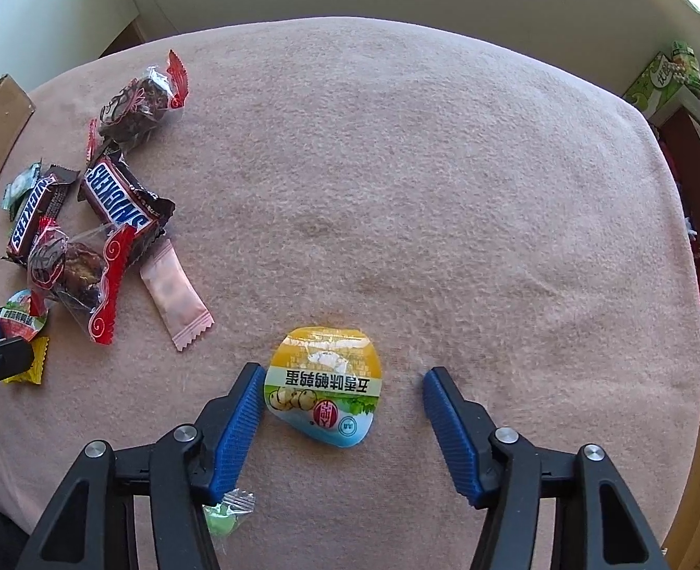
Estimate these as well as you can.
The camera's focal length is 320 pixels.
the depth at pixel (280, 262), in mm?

approx. 130 millimeters

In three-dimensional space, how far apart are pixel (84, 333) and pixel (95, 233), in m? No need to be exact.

approx. 0.05 meters

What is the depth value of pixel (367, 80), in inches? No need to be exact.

approx. 6 inches

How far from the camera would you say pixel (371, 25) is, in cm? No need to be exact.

approx. 17 centimeters

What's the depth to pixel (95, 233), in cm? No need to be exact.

approx. 11 centimeters

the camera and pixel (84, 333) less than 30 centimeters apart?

yes

